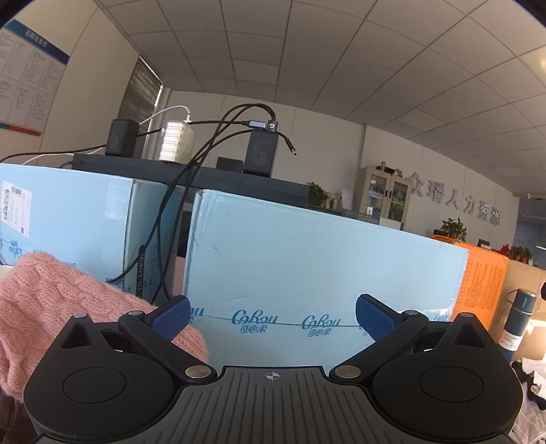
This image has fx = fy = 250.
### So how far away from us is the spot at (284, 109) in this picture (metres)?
3.7

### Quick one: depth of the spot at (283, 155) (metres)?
3.8

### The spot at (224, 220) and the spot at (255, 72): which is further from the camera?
spot at (255, 72)

